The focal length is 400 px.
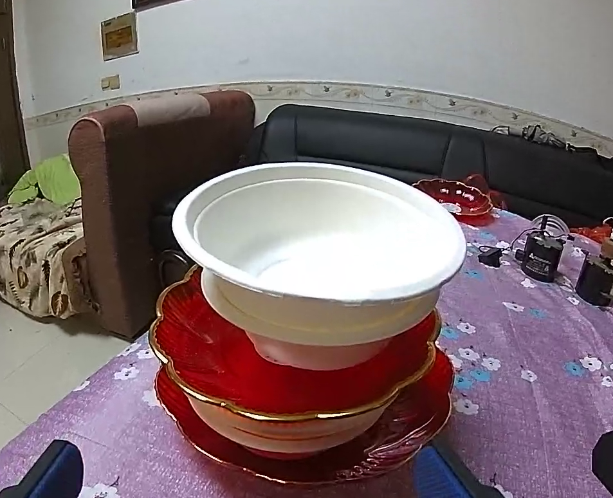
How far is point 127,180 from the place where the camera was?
1249 millimetres

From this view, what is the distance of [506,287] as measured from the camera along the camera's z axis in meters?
0.47

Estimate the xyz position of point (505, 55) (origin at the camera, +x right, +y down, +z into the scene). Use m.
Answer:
(0.902, -0.897, 1.458)

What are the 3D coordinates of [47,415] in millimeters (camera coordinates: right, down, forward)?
(-193, 119, 230)

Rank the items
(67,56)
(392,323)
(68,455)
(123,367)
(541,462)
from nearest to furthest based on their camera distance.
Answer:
(68,455) < (392,323) < (541,462) < (123,367) < (67,56)

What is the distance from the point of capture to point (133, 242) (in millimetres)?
1350

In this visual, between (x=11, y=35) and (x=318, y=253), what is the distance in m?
3.48

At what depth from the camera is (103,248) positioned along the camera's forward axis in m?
1.29

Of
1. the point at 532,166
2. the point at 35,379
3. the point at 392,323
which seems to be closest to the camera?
the point at 392,323

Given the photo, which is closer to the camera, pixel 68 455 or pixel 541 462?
pixel 68 455

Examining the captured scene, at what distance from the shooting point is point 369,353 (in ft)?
0.63

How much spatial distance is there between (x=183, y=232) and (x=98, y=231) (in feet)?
4.21

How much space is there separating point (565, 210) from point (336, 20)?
4.214ft

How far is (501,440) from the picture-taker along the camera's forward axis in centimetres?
24.7

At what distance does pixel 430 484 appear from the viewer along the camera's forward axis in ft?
0.29

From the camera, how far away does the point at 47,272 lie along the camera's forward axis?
141.5cm

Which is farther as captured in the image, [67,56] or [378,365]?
[67,56]

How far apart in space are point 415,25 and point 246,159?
101.9cm

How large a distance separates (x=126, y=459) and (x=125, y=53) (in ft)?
8.27

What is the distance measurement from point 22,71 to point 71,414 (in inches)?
131.74

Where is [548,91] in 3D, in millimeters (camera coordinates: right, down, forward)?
(1097, -758, 1438)

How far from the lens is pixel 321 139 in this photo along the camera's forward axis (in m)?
1.66

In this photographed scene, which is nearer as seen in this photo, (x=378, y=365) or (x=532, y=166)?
(x=378, y=365)
